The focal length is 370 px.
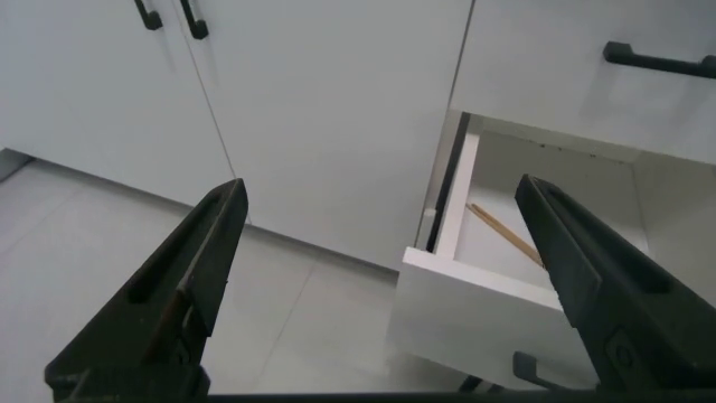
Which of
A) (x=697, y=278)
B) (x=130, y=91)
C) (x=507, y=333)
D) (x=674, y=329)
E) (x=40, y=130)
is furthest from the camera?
(x=40, y=130)

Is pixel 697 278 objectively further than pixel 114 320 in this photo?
Yes

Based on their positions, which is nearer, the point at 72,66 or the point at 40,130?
the point at 72,66

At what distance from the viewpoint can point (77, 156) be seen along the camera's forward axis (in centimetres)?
87.3

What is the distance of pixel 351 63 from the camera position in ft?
1.498

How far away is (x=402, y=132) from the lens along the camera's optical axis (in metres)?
0.509

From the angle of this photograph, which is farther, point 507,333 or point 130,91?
point 130,91

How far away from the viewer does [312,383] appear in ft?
2.363

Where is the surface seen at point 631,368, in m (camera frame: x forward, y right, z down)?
(0.075, 0.059, 0.035)

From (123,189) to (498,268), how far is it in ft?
3.252

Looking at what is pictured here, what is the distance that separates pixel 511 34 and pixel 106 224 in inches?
39.95

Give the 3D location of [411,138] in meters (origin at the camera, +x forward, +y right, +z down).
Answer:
(0.510, 0.080, -0.094)

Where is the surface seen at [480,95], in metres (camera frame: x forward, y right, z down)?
(0.431, 0.150, -0.131)

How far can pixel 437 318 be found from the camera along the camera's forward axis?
375mm

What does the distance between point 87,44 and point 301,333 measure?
654 mm

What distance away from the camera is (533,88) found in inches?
15.89

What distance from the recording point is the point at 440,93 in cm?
44.6

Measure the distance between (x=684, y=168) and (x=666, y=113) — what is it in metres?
0.170

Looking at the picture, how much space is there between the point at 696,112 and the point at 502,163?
27.8 centimetres

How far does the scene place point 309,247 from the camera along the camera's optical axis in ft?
2.973

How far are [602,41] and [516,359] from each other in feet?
1.079

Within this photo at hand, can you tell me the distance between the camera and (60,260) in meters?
0.880

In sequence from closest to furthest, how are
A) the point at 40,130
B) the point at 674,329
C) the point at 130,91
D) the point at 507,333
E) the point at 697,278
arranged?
the point at 674,329, the point at 507,333, the point at 697,278, the point at 130,91, the point at 40,130
